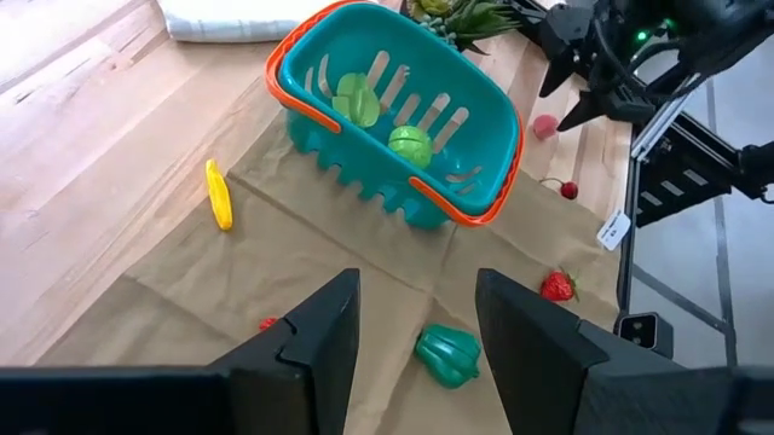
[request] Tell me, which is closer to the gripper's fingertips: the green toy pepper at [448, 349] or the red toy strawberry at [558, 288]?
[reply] the green toy pepper
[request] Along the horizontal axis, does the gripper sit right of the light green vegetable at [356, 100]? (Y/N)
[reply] Y
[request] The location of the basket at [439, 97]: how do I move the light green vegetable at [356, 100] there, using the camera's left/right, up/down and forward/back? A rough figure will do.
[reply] 89mm to the right / 16mm up / 40mm forward
